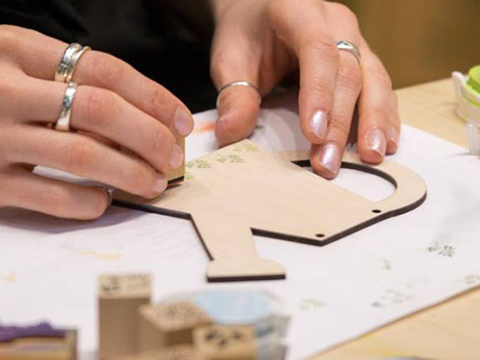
- Depth to the plywood cutout at (273, 204), please. Give it in cm. Roughly is fine.
- 91 centimeters
